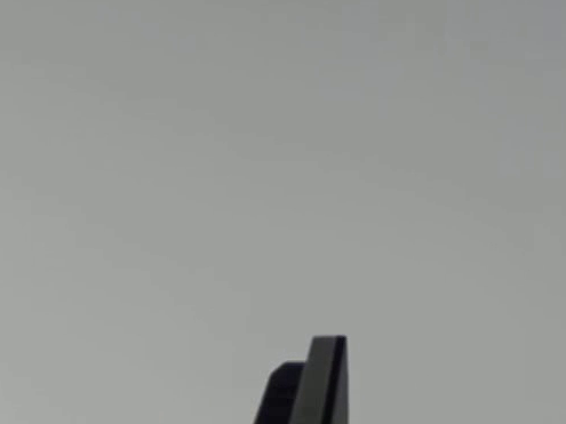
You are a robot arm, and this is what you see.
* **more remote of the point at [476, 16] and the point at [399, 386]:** the point at [476, 16]
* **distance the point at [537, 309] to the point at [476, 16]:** 8 in
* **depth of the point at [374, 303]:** 19 in
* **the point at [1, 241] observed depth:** 19 in
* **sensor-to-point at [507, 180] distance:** 20 in
